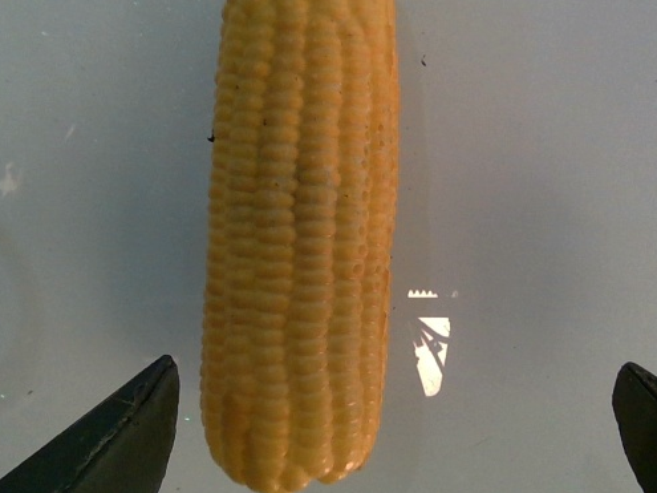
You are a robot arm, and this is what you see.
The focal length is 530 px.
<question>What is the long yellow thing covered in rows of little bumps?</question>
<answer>An ear of corn</answer>
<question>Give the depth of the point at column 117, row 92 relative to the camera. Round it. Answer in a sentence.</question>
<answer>It's about 7 in away.</answer>
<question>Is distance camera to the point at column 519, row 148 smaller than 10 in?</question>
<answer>yes</answer>
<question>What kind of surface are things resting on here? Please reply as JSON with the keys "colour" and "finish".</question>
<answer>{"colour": "pale grey", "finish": "smooth and slightly shiny"}</answer>
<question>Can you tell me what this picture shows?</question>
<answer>A yellow ear of corn lies on a smooth, pale grey surface, with two dark gripper fingertips at the lower edges of the view.</answer>
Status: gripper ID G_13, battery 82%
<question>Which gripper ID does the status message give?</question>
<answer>The gripper ID is G_13.</answer>
